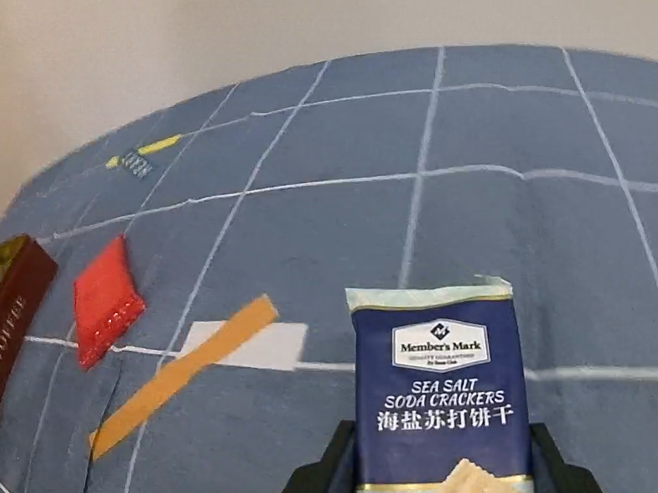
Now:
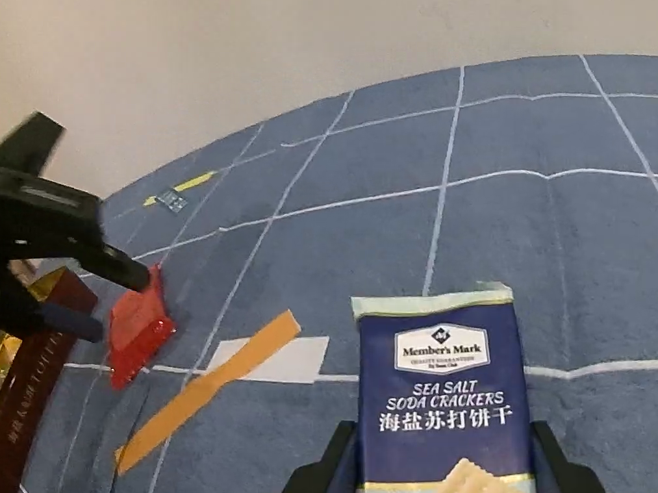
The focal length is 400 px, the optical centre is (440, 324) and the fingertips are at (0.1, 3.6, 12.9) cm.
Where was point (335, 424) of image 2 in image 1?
[334, 423]
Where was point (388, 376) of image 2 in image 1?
[386, 372]
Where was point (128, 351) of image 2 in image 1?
[96, 328]
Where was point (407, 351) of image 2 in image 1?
[405, 346]
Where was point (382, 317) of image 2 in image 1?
[379, 310]
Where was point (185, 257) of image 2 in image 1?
[152, 228]
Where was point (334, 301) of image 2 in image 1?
[312, 287]
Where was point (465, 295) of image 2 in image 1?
[463, 289]
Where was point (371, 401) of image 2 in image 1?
[369, 399]
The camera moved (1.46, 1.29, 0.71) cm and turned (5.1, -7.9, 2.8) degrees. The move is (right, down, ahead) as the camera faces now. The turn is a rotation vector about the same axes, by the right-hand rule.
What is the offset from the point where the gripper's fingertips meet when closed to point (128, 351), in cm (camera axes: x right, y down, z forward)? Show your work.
Same point in image 1: (96, 328)
Lens distortion: too large to triangulate
Depth ≈ 20.0 cm
Right of the camera ≈ -20.1 cm
Down from the camera ≈ 1.8 cm
From the fingertips = (right, down, depth) − fingertips = (-20.1, 1.8, 20.0) − (0.1, 3.6, 12.9) = (-20.2, -1.8, 7.1) cm
If I closed now, would that point be between the fingertips? no
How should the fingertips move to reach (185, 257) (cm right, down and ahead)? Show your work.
Same point in image 1: (152, 228)
Lens distortion: too large to triangulate
Depth ≈ 27.0 cm
Right of the camera ≈ -20.4 cm
Down from the camera ≈ -5.3 cm
From the fingertips = (right, down, depth) − fingertips = (-20.4, -5.3, 27.0) − (0.1, 3.6, 12.9) = (-20.5, -8.9, 14.1) cm
If I closed now, would that point be between the fingertips? no
